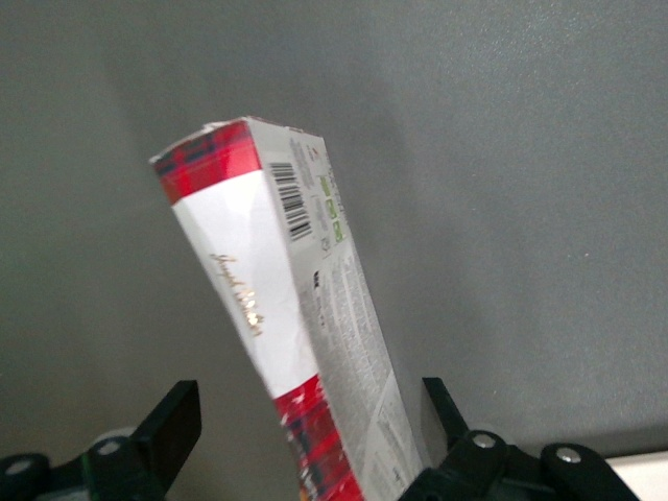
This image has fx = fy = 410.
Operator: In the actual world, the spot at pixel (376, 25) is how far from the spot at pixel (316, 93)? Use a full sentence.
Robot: distance from the spot at pixel (376, 25) to the spot at pixel (316, 93) is roughly 1.7 inches
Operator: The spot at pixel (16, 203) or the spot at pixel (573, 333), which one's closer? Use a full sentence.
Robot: The spot at pixel (573, 333) and the spot at pixel (16, 203) differ in depth, and the closer of them is the spot at pixel (573, 333).
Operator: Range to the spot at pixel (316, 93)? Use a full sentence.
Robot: The camera is separated from the spot at pixel (316, 93) by 8.5 inches.
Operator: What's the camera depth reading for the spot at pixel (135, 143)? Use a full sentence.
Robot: The spot at pixel (135, 143) lies at roughly 9.8 inches from the camera.
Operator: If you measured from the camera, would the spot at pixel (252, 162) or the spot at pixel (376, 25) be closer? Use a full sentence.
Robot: Comparing how far the spot at pixel (252, 162) and the spot at pixel (376, 25) are from the camera, the nearer is the spot at pixel (252, 162).
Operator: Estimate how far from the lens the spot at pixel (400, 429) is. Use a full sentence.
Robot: The distance between the lens and the spot at pixel (400, 429) is 8.8 inches.
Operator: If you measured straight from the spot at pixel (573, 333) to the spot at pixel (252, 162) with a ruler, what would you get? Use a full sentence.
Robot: The 3D distance between the spot at pixel (573, 333) and the spot at pixel (252, 162) comes to 7.4 inches.
